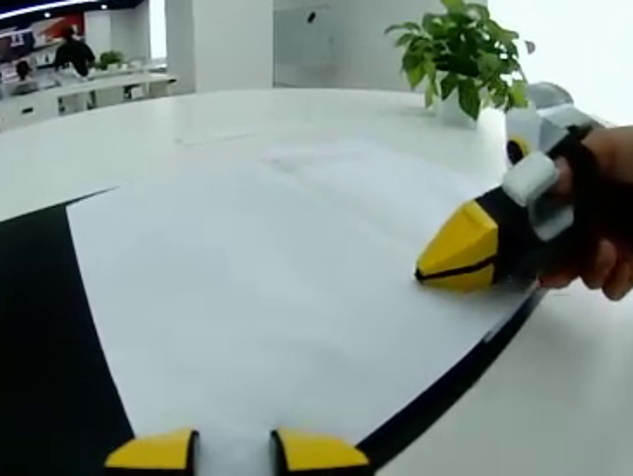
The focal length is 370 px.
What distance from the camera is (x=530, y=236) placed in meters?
0.179

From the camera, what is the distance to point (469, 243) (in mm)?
181

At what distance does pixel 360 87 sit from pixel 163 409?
329.9 centimetres

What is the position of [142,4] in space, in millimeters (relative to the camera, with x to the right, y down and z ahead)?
(-3014, -4631, 5378)

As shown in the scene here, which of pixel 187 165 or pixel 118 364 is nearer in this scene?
pixel 118 364

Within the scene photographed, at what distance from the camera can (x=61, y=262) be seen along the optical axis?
7.75 inches

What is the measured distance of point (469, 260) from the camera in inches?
7.31

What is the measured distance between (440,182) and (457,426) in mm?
280

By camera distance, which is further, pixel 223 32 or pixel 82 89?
pixel 223 32

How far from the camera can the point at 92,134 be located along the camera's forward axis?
0.537 metres

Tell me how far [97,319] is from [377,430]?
143 millimetres

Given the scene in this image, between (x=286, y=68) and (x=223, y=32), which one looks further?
(x=286, y=68)

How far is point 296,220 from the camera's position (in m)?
0.260

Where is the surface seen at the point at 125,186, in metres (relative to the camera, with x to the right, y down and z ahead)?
(-0.181, -0.053, 0.314)

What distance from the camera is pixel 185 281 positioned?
0.191 m

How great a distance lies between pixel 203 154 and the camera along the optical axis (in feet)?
1.354

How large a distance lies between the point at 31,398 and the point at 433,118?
95.7 cm
